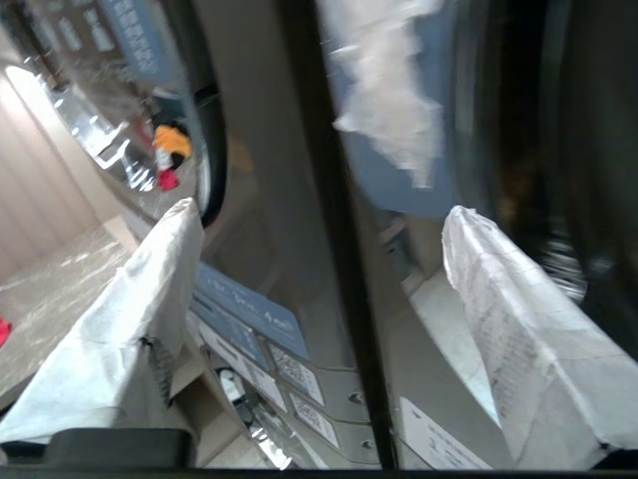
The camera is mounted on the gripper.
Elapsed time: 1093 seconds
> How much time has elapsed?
1093 seconds
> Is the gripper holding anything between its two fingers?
No, the wrapped fingers are apart with nothing clearly held between them.
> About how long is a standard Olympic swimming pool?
A standard Olympic swimming pool is 50 metres long.
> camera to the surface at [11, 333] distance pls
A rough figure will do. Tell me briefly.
Roughly 116 cm from the viewpoint.
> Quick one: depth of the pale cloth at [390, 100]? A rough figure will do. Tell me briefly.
16 cm.
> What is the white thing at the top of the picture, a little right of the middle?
A crumpled, pale piece of cloth or tissue-like material
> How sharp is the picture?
Somewhat blurry, as if from motion
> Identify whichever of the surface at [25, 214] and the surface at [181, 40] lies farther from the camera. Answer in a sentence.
The more distant is the surface at [25, 214].
